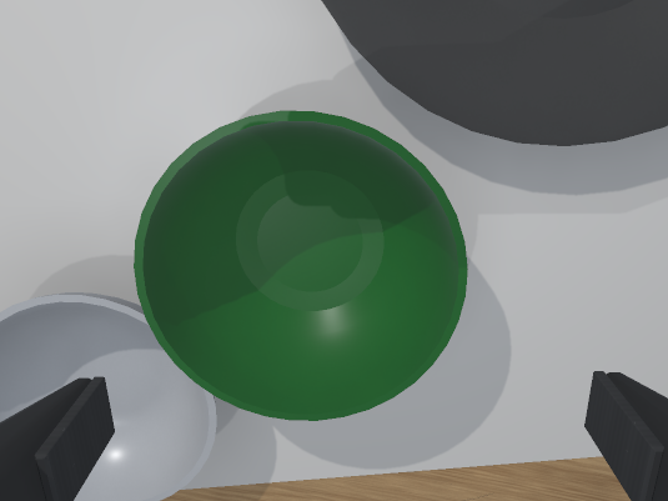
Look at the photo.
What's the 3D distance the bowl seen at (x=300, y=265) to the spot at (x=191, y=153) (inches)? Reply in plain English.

The estimated distance from the spot at (x=191, y=153) to the bowl seen at (x=300, y=265) is 2.9 in.

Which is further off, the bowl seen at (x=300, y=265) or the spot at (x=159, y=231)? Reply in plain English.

Out of the bowl seen at (x=300, y=265) and the spot at (x=159, y=231), the one further from the camera is the bowl seen at (x=300, y=265).

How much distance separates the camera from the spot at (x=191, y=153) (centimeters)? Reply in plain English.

Relative to the camera, the spot at (x=191, y=153) sits at a depth of 17.6 cm.

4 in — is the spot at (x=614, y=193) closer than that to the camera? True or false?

false

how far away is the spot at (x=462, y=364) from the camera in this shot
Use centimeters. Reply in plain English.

The camera is separated from the spot at (x=462, y=364) by 24.9 cm.

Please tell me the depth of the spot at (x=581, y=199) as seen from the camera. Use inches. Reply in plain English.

The spot at (x=581, y=199) sits 8.7 in from the camera.

